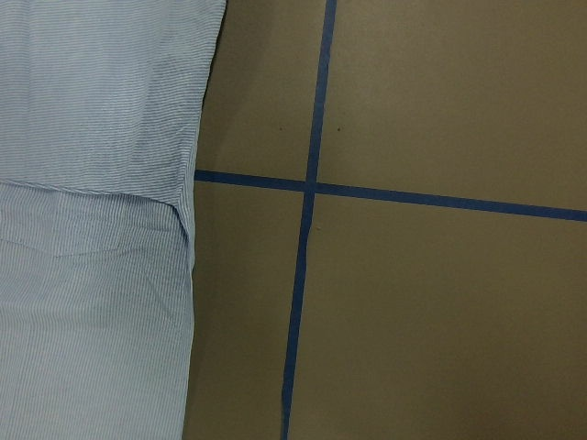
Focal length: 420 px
Range to the surface at (486,205)?
A: 851 millimetres
B: 1245 millimetres
C: 582 millimetres
D: 398 millimetres
D: 398 millimetres

How far into the scene is the surface at (501,197), counting from the camera?
A: 399 millimetres
B: 875 millimetres
C: 182 millimetres
A: 399 millimetres

camera to the surface at (162,261) distance pls
A: 1454 millimetres
B: 932 millimetres
C: 598 millimetres
D: 384 millimetres
D: 384 millimetres

distance from camera to the surface at (369,50)?
A: 403 millimetres
B: 805 millimetres
A: 403 millimetres

In this picture, how far from the camera is the surface at (264,302)?
A: 390 millimetres
B: 107 millimetres
C: 204 millimetres
A: 390 millimetres

Please determine how far apart the surface at (138,325) and the surface at (203,45) are.
A: 917 millimetres
B: 137 millimetres
C: 486 millimetres
D: 258 millimetres
D: 258 millimetres

what is distance of the surface at (203,45) to the camera
A: 174 millimetres
B: 375 millimetres
C: 118 millimetres
D: 256 millimetres
B: 375 millimetres

Is the surface at (138,325) more distant from the camera than 500 millimetres?
A: Yes
B: No
B: No

